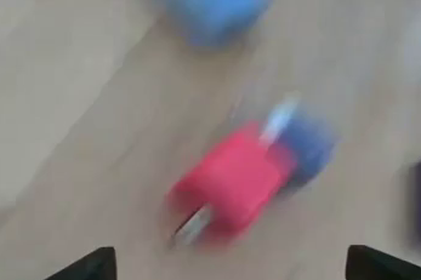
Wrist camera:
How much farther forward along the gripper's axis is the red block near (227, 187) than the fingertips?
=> Around 3.8 centimetres to go.
